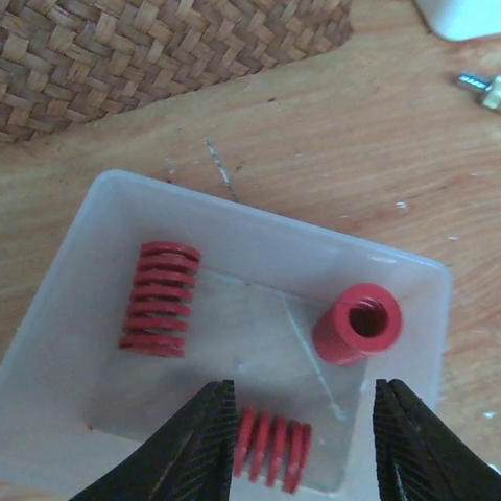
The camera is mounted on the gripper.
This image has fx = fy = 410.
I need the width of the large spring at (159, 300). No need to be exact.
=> approximately 3 centimetres
